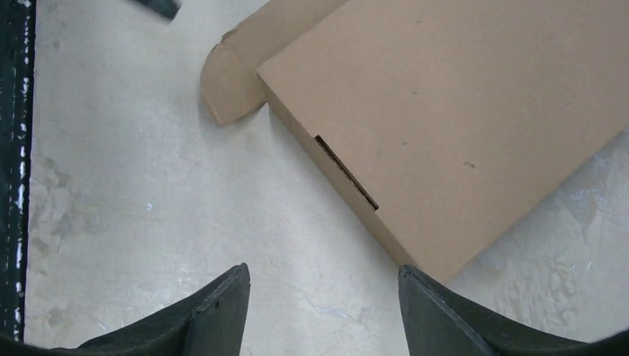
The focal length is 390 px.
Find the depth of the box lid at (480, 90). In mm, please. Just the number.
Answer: 249
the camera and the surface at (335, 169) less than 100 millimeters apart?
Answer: no
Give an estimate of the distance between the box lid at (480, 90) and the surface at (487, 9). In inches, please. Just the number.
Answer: 2.3
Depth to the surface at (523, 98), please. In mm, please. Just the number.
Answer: 247
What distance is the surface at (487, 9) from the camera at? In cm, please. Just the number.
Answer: 25.9
